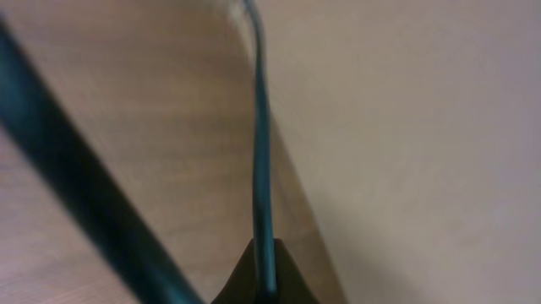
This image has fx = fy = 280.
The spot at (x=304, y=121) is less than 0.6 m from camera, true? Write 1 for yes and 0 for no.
1
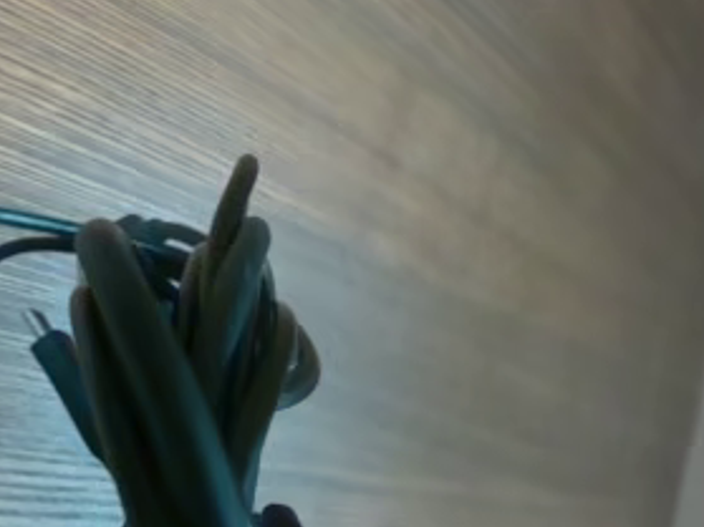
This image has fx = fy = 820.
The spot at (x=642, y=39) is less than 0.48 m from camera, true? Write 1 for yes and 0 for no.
0
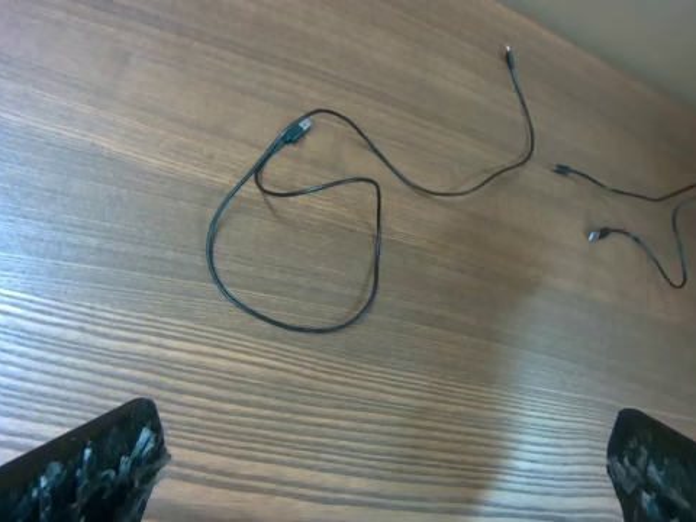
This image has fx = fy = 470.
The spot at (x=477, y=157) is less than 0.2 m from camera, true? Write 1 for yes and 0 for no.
0
